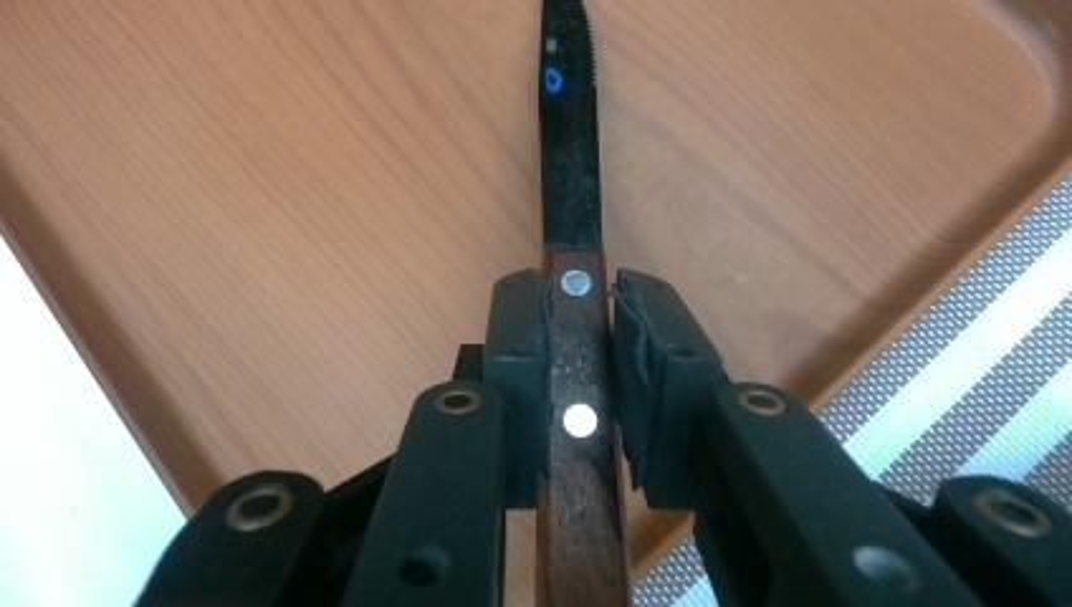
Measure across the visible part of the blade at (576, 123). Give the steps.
True size ≈ 1.2 cm
Opposite edges: (542, 125), (595, 123)
Size in pixels = √((595 − 542)² + (125 − 123)²) = 53 px
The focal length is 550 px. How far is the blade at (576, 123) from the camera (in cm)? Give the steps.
Depth = focal length × true size ÷ size in pixels = 550 × 1.2 ÷ 53 = 12.5 cm
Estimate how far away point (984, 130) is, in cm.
15.0
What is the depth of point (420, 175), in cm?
15.4
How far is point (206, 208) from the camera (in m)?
0.155
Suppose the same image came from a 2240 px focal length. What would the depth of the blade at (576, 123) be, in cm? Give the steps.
Depth = focal length × true size ÷ size in pixels = 2240 × 1.2 ÷ 53 = 50.7 cm
